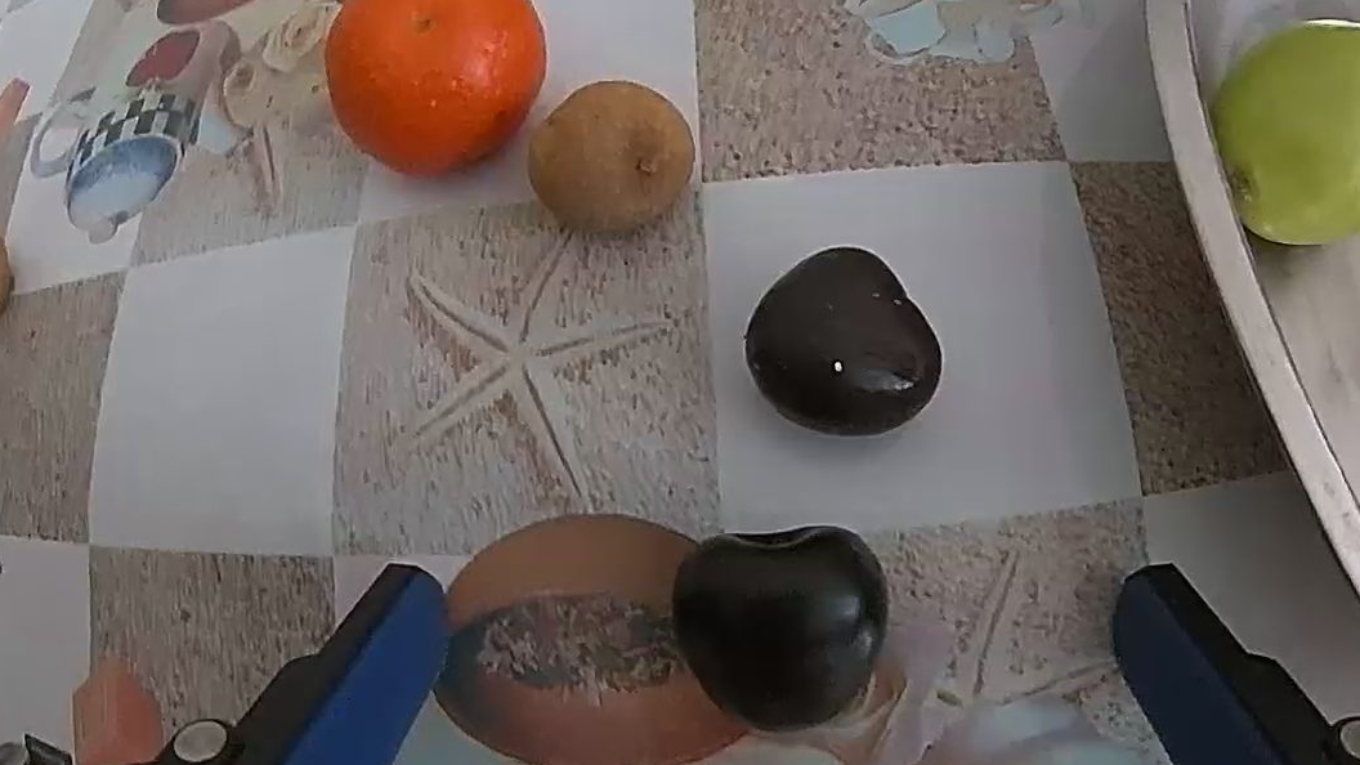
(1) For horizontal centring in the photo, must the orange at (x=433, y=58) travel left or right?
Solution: right
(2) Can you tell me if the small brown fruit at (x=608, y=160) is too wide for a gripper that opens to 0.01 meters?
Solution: yes
